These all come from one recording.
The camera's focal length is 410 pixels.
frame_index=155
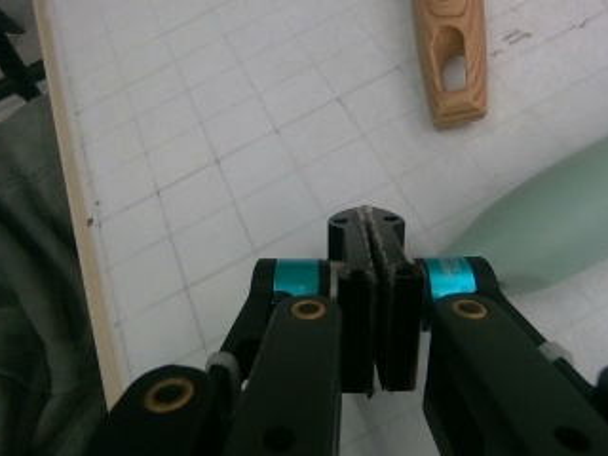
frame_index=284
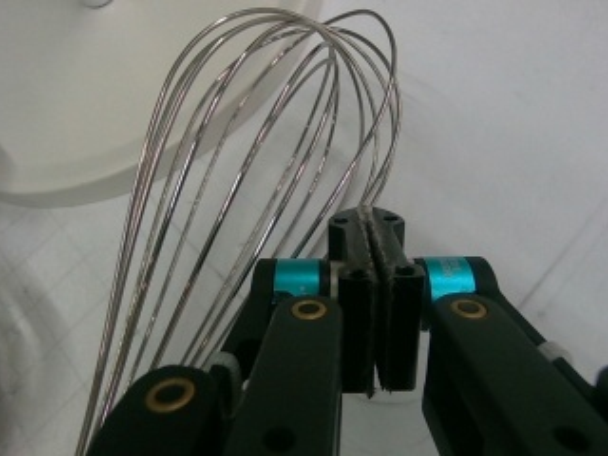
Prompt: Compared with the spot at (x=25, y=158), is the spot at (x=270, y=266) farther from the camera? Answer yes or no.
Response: no

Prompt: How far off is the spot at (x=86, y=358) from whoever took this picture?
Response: around 13.7 centimetres

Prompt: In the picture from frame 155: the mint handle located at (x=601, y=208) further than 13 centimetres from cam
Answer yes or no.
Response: no

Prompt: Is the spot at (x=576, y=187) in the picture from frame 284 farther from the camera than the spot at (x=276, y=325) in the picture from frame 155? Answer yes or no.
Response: yes

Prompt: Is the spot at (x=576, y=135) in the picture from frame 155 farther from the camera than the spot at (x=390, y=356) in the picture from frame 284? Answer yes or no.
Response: yes

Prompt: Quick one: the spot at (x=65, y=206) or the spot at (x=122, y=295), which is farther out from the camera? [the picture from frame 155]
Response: the spot at (x=65, y=206)

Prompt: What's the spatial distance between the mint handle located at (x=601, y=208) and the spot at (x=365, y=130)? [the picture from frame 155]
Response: around 7.0 centimetres

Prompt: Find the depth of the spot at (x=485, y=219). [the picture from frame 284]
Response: around 12.1 centimetres

